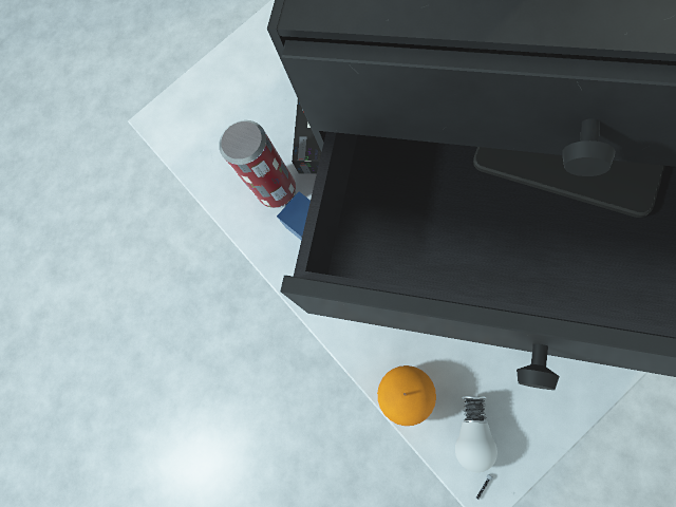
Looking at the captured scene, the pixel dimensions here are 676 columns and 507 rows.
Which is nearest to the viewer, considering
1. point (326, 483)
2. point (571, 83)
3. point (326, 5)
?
point (571, 83)

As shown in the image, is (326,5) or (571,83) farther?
(326,5)

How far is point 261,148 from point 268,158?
22 millimetres

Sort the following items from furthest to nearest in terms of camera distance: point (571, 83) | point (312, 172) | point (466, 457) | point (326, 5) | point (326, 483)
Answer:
point (326, 483) > point (312, 172) > point (466, 457) > point (326, 5) > point (571, 83)

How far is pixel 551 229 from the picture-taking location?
0.42 m

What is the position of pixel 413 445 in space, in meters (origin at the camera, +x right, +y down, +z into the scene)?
(0.083, 0.209, 0.579)

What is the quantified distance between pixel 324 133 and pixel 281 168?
0.21 m

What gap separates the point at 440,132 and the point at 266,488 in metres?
1.28

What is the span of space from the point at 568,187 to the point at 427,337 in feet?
0.83

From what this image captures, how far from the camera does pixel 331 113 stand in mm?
355

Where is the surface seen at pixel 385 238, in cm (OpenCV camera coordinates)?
(4.0, -1.3, 44.8)

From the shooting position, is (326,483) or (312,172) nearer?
(312,172)

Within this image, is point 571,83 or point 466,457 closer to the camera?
point 571,83

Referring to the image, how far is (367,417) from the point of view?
1.40m

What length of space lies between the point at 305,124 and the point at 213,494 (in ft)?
3.70

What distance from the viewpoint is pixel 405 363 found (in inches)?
23.84

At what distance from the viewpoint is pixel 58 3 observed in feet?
6.66

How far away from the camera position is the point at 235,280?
1.58 m

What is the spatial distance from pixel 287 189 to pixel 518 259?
32.8 cm

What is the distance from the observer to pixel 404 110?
0.33 meters

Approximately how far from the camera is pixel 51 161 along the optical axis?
1.82 metres

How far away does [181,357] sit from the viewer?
5.059 ft

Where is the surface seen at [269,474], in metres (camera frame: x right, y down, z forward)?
(-0.178, 0.581, 1.405)
